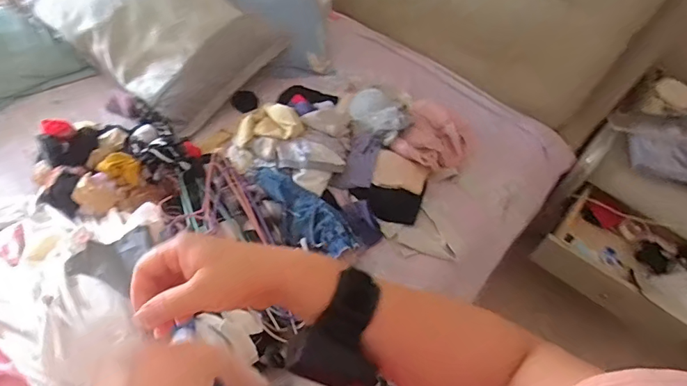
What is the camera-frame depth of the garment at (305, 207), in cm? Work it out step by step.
Edge pixels: (253, 171), (355, 249)
Physical size parallel to the image plane: about 30.7 cm
Apparent size = sqrt((355 - 253)^2 + (249 - 171)^2) = 128 px
Focal length: about 460 px
Depth = focal length * physical size / apparent size = 460 * 30.7 / 128 = 110.3 cm
